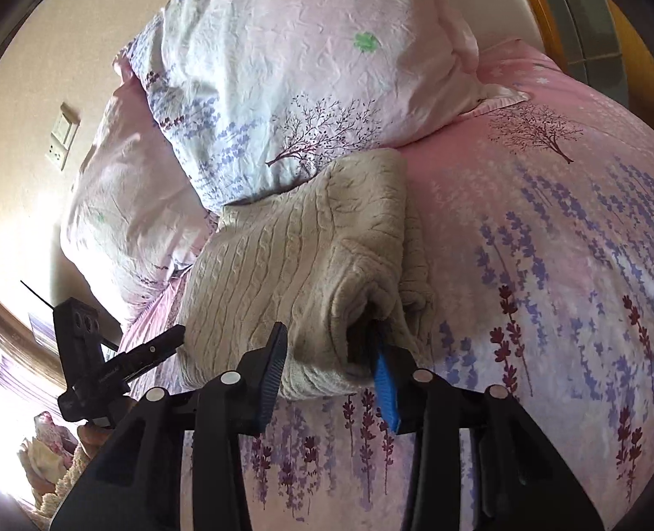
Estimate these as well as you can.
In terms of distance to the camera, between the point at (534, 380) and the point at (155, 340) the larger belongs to the point at (155, 340).
